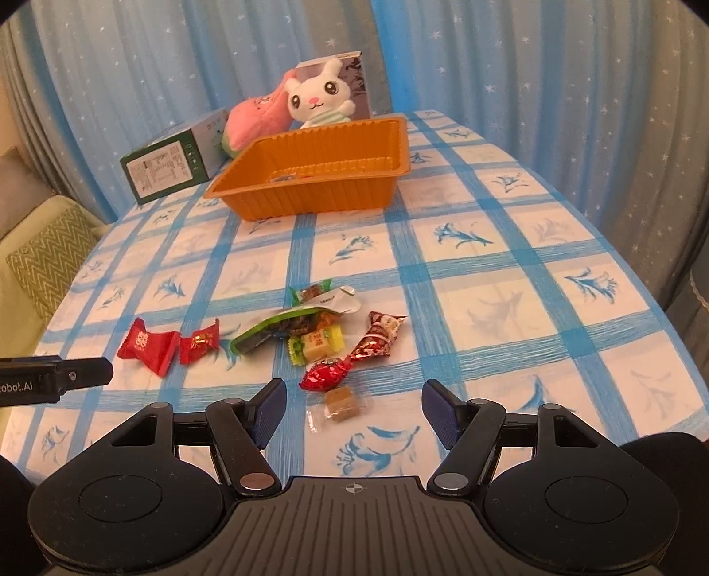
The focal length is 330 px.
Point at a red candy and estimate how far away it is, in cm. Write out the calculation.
Position in the image: (323, 375)
Edge pixels: (299, 384), (351, 367)
Size in pixels = √((351 - 299)² + (384 - 367)²) = 55 px
Actual size ≈ 3.9 cm
Distance from the camera = focal length × actual size / size in pixels = 330 × 3.9 / 55 = 23.4 cm
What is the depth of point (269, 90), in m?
0.79
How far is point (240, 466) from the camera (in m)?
0.06
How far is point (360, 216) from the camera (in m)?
0.40
